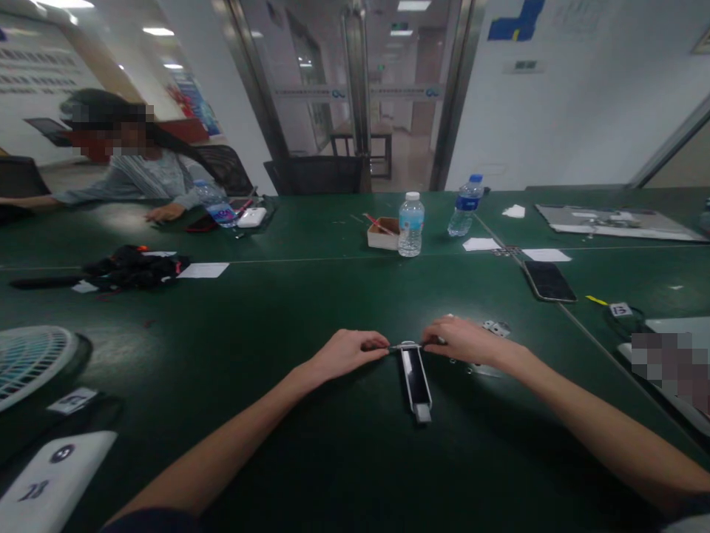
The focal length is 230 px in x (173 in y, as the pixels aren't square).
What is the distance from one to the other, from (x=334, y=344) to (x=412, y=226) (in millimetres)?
399

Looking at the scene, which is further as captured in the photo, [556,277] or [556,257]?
[556,257]

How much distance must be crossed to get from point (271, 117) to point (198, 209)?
6.618ft

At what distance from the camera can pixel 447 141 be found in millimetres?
2366

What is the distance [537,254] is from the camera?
23.81 inches

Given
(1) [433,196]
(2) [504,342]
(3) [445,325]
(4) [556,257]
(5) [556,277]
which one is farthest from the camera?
(1) [433,196]

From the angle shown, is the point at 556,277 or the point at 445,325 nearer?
the point at 445,325

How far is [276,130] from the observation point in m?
2.464

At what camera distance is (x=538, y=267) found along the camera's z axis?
550 mm

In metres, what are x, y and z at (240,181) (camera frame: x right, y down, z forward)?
(-0.690, -0.692, 1.542)

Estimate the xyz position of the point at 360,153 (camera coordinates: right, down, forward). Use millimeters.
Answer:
(73, -1550, 2466)

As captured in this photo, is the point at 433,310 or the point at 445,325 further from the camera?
the point at 433,310

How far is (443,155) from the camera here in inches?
97.31

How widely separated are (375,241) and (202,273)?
1.550 feet

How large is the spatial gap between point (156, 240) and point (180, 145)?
0.751 metres

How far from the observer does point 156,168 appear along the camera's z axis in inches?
48.65

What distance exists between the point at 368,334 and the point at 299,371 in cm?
11.2

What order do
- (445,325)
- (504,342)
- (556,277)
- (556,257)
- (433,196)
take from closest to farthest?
(504,342) → (445,325) → (556,277) → (556,257) → (433,196)

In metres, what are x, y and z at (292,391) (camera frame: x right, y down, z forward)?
(-0.076, 0.206, 0.297)

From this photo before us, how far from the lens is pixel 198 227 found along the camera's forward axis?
0.940m

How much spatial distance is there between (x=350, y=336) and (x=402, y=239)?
1.310 ft

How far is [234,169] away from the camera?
60.75 inches

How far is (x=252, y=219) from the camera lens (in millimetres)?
910
